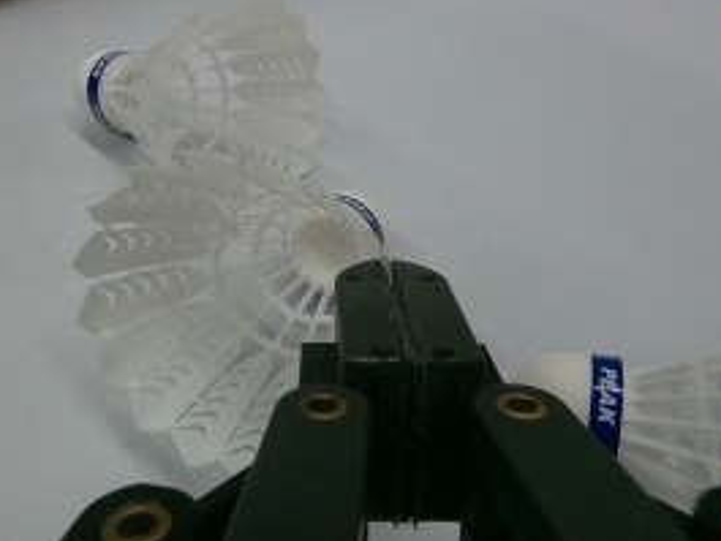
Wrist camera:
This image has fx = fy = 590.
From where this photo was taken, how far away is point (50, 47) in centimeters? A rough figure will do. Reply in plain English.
I'd say 23 centimeters.

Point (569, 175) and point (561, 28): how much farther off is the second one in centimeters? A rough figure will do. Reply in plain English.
It's 7 centimeters farther away.

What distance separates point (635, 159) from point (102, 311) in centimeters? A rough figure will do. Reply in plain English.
Straight line: 19 centimeters.

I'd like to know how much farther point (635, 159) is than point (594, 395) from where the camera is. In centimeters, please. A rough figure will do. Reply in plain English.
The gap is 10 centimeters.

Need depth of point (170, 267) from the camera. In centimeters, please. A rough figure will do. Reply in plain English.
Approximately 13 centimeters.

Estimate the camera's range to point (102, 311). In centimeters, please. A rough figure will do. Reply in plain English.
It's about 12 centimeters away.

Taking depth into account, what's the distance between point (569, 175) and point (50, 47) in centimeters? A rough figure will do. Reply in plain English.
About 21 centimeters, straight-line.

